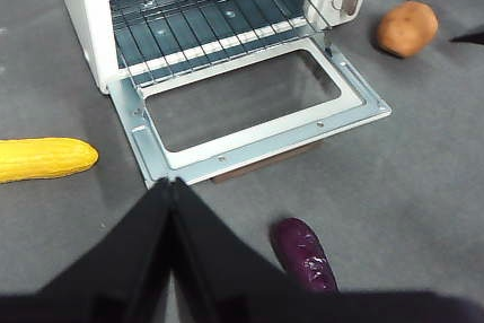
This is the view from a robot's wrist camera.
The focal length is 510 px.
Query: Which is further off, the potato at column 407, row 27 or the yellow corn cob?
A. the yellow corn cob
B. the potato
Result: B
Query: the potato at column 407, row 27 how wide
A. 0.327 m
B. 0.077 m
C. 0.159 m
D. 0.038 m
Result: B
